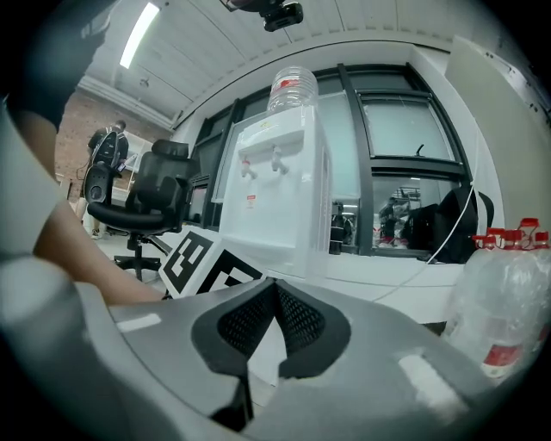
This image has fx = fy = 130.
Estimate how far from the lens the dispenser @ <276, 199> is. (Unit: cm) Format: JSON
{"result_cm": 34.0}
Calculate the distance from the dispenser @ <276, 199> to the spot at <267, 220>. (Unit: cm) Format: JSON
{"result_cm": 6.0}
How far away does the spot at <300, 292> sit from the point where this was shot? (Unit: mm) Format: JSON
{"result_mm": 75}
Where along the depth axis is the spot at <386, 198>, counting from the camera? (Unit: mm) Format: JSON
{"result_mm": 740}
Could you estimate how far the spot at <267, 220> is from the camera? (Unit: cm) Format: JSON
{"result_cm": 34.4}
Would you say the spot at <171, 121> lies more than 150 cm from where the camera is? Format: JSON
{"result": true}
